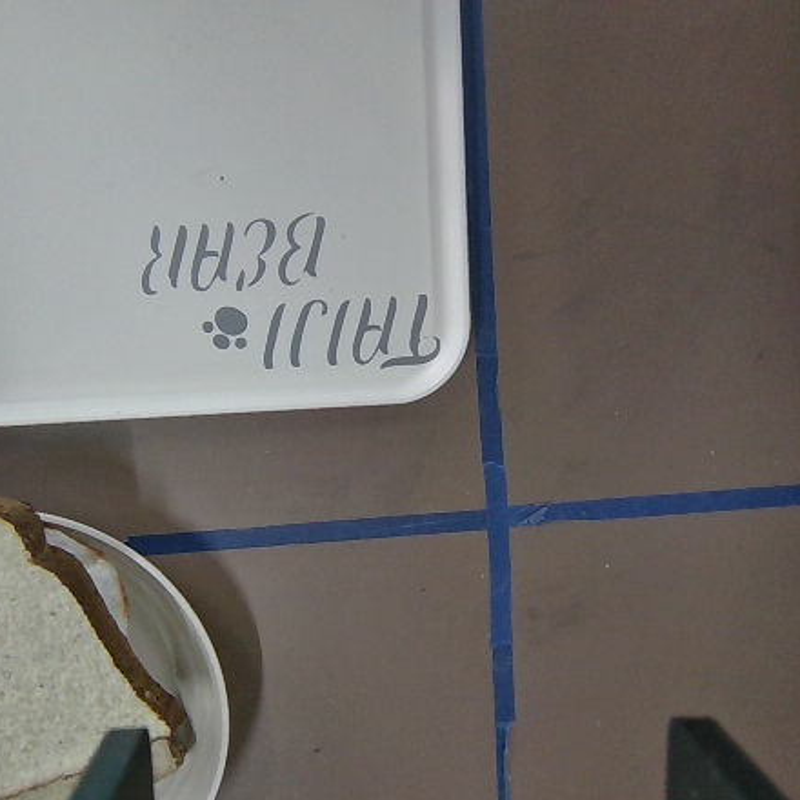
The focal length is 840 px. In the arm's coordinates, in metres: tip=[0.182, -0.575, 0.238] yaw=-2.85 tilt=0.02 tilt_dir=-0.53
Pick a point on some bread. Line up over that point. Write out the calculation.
Bread: at (0, 653)
Spot straight below the gripper: (377, 522)
Offset right in the picture ≈ -0.166 m
Offset up in the picture ≈ -0.050 m
Picture right, in the arm's axes = (cos(yaw), sin(yaw)) = (cos(-2.85), sin(-2.85)) = (-0.958, -0.287)
Picture up, in the arm's axes = (-sin(yaw), cos(yaw)) = (0.287, -0.958)
Move = offset right × picture right + offset up × picture up = -0.166 × (-0.958, -0.287) + (-0.050) × (0.287, -0.958) = (0.145, 0.096) m
Target = tip + move = (0.182, -0.575) + (0.145, 0.096) = (0.327, -0.479) m
Length of the move = √(0.145² + 0.096²) = 0.174 m
Lined up already (within 0.02 m)? 0.174 ≥ 0.02, so no
